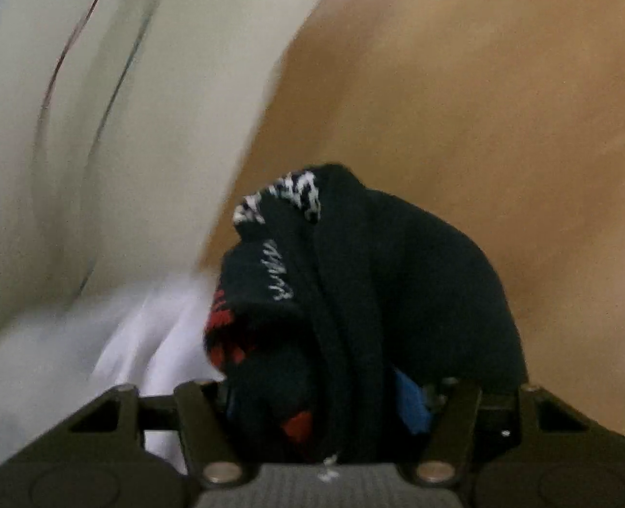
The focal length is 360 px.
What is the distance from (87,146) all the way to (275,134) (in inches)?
8.25

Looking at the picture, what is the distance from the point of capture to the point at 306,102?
0.27 metres

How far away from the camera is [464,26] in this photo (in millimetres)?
225

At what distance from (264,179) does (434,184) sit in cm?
14.2

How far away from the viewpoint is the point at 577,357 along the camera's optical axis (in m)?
0.29

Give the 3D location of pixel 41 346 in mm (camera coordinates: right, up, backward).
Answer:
(-177, -56, -178)

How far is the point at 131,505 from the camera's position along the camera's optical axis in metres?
0.04

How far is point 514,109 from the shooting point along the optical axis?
24.0cm

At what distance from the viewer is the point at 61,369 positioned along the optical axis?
172mm

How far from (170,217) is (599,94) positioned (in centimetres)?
41.8

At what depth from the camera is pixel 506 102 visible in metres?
0.24

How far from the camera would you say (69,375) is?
0.17 metres

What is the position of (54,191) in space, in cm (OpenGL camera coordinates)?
(-28.6, 7.5, -32.0)

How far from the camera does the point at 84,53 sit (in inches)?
10.32

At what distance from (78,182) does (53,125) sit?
73 millimetres

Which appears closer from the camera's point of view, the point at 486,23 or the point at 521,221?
the point at 486,23

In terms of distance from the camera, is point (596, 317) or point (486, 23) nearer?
point (486, 23)

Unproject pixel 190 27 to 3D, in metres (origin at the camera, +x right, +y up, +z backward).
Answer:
(-0.111, 0.205, -0.264)

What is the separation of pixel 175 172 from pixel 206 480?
0.31 metres

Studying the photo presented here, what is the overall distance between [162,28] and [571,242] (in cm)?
42.4

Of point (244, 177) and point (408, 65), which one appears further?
point (244, 177)
